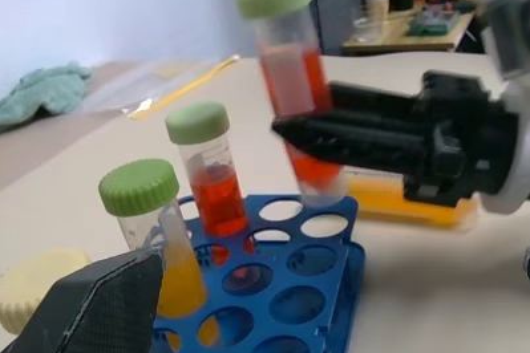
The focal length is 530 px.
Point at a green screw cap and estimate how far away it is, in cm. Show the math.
Position in the image: (197, 124)
Endpoints: (167, 131), (226, 116)
Size in the image = √((226 - 167)² + (131 - 116)²) = 61 px
Real size ≈ 3.3 cm
Distance from the camera = focal length · real size / size in the image = 530 · 3.3 / 61 = 28.7 cm
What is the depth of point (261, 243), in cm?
31.1
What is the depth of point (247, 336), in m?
0.241
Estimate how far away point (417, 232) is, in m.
0.367
